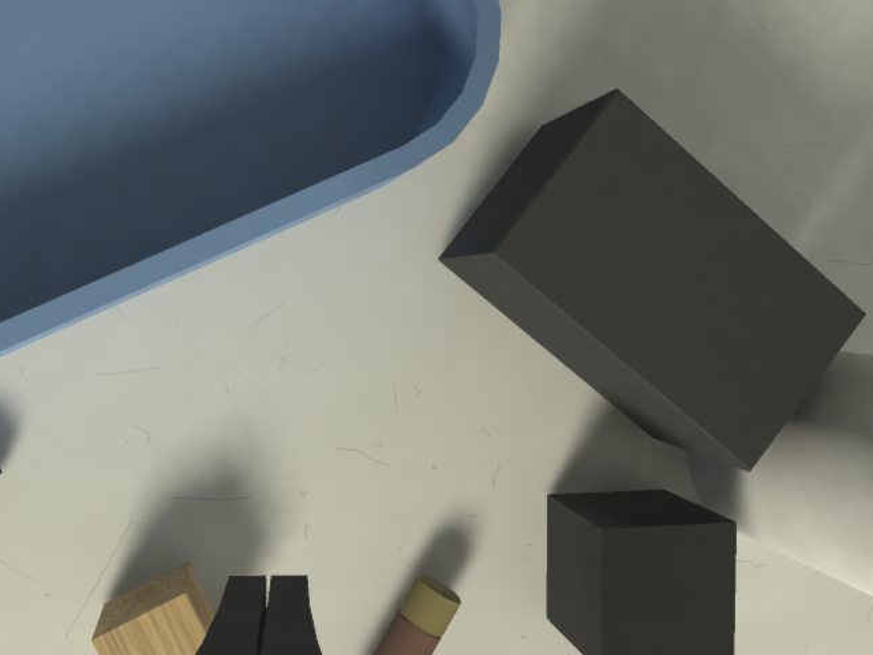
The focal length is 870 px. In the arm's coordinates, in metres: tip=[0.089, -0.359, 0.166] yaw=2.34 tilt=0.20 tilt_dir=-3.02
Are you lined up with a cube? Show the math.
Cube: at (156, 617)
Going straight down, the gripper lands at: (247, 472)
Error right in the picture ≈ -0.026 m
Error up in the picture ≈ -0.034 m
Picture right, in the arm's axes = (cos(yaw), sin(yaw)) = (cos(2.34), sin(2.34)) = (-0.696, 0.718)
Picture up, in the arm's axes = (-sin(yaw), cos(yaw)) = (-0.718, -0.696)
Move = error right × picture right + error up × picture up = -0.026 × (-0.696, 0.718) + (-0.034) × (-0.718, -0.696) = (0.043, 0.005) m
New position = tip + move = (0.089, -0.359) + (0.043, 0.005) = (0.132, -0.354) m
Distance to move = √(0.043² + 0.005²) = 0.043 m
Lined up (within 0.02 m)? 0.043 ≥ 0.02, so no
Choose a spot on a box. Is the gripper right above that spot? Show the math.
Box: at (654, 283)
Going straight down, the gripper lands at: (247, 472)
Error right in the picture ≈ 0.110 m
Error up in the picture ≈ 0.060 m
Picture right, in the arm's axes = (cos(yaw), sin(yaw)) = (cos(2.34), sin(2.34)) = (-0.696, 0.718)
Picture up, in the arm's axes = (-sin(yaw), cos(yaw)) = (-0.718, -0.696)
Move = error right × picture right + error up × picture up = 0.110 × (-0.696, 0.718) + 0.060 × (-0.718, -0.696) = (-0.120, 0.037) m
New position = tip + move = (0.089, -0.359) + (-0.120, 0.037) = (-0.031, -0.322) m
Distance to move = √((-0.120)² + 0.037²) = 0.126 m
Lined up (within 0.02 m)? 0.126 ≥ 0.02, so no
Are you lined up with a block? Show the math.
Block: at (640, 573)
Going straight down, the gripper lands at: (247, 472)
Error right in the picture ≈ 0.114 m
Error up in the picture ≈ -0.025 m
Picture right, in the arm's axes = (cos(yaw), sin(yaw)) = (cos(2.34), sin(2.34)) = (-0.696, 0.718)
Picture up, in the arm's axes = (-sin(yaw), cos(yaw)) = (-0.718, -0.696)
Move = error right × picture right + error up × picture up = 0.114 × (-0.696, 0.718) + (-0.025) × (-0.718, -0.696) = (-0.061, 0.099) m
New position = tip + move = (0.089, -0.359) + (-0.061, 0.099) = (0.028, -0.260) m
Distance to move = √((-0.061)² + 0.099²) = 0.116 m
Lined up (within 0.02 m)? 0.116 ≥ 0.02, so no
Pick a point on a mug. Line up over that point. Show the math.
Mug: at (847, 481)
Going straight down, the gripper lands at: (247, 472)
Error right in the picture ≈ 0.153 m
Error up in the picture ≈ 0.009 m
Picture right, in the arm's axes = (cos(yaw), sin(yaw)) = (cos(2.34), sin(2.34)) = (-0.696, 0.718)
Picture up, in the arm's axes = (-sin(yaw), cos(yaw)) = (-0.718, -0.696)
Move = error right × picture right + error up × picture up = 0.153 × (-0.696, 0.718) + 0.009 × (-0.718, -0.696) = (-0.113, 0.104) m
New position = tip + move = (0.089, -0.359) + (-0.113, 0.104) = (-0.024, -0.255) m
Distance to move = √((-0.113)² + 0.104²) = 0.154 m
Lined up already (within 0.02 m)? 0.154 ≥ 0.02, so no
